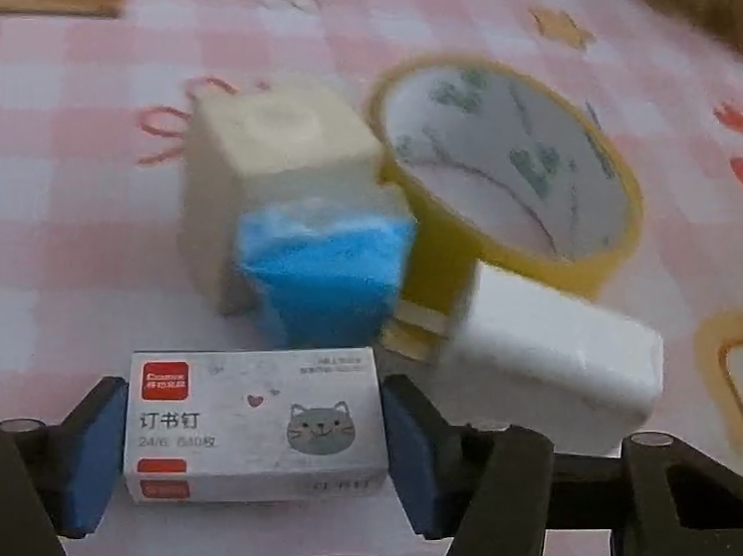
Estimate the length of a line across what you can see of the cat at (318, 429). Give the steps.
Physical size ≈ 1.3 cm
Edge pixels: (287, 431), (354, 428)
Size in the image = √((354 − 287)² + (431 − 428)²) = 67 px
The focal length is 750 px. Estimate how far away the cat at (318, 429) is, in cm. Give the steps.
Depth = focal length × physical size ÷ size in the image = 750 × 1.3 ÷ 67 = 14.6 cm
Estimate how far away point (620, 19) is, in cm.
36.8
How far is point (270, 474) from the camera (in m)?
0.129
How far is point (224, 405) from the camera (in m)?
0.138
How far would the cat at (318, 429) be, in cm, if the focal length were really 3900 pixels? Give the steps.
Depth = focal length × physical size ÷ size in the image = 3900 × 1.3 ÷ 67 = 75.7 cm
